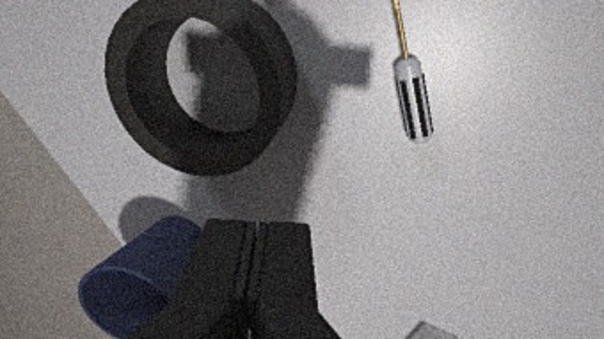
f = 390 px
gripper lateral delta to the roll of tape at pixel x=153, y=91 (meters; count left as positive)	+0.088
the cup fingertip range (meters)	0.185
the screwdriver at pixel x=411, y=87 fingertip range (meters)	0.166
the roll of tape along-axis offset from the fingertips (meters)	0.161
